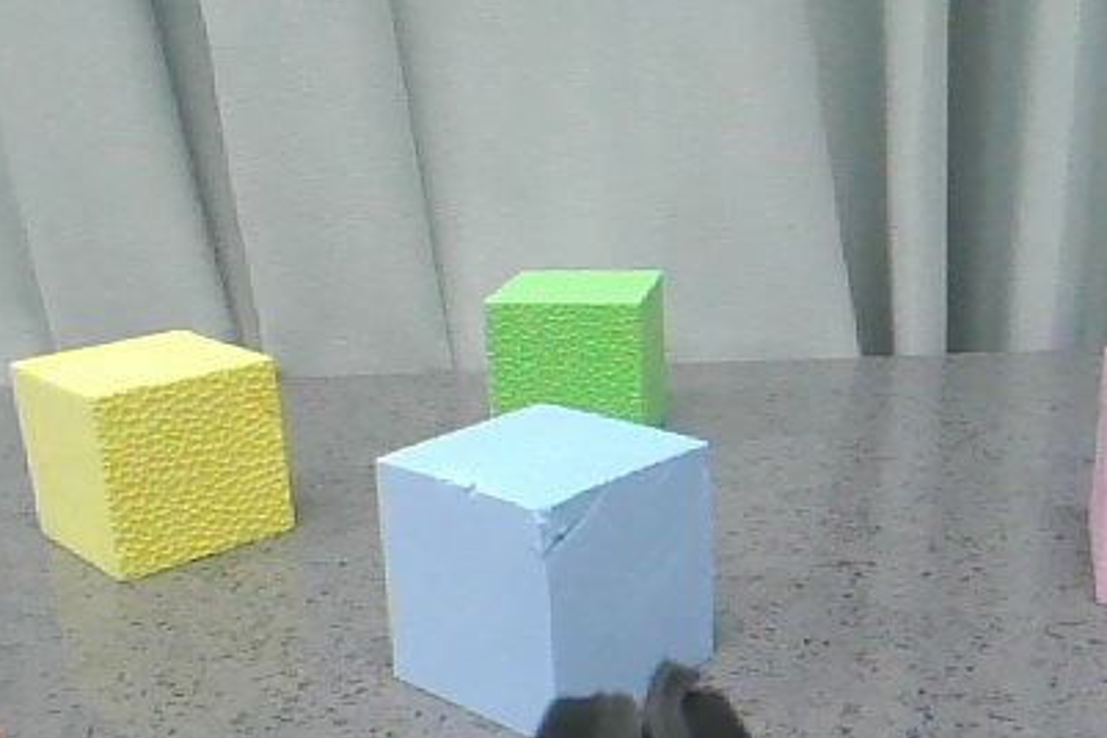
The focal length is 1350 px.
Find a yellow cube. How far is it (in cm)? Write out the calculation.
Position in the image: (152, 433)
Edges: (30, 477), (282, 429)
Apparent size = sqrt((282 - 30)^2 + (477 - 429)^2) = 257 px
Physical size ≈ 8.4 cm
Distance = focal length * physical size / apparent size = 1350 * 8.4 / 257 = 44.1 cm
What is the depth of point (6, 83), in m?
0.595
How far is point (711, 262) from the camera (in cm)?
63.6
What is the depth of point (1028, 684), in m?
0.337
